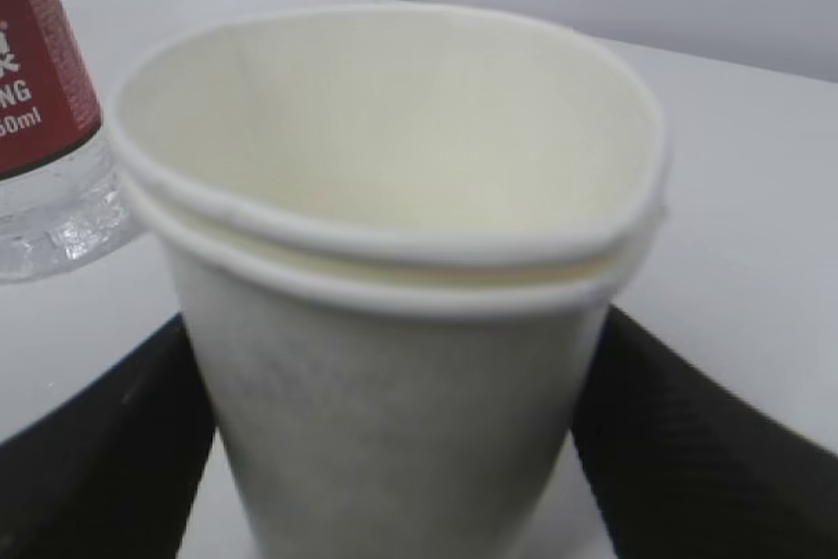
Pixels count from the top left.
The bottle near column 42, row 210 sits on which side of the fingers, left or right?
(A) right
(B) left
=> (B)
How much further along its pointing direction must the tool tip go to reach the level of the bottle near column 42, row 210?
(A) 0.134 m
(B) 0.091 m
(C) 0.042 m
(D) 0.062 m
=> (B)
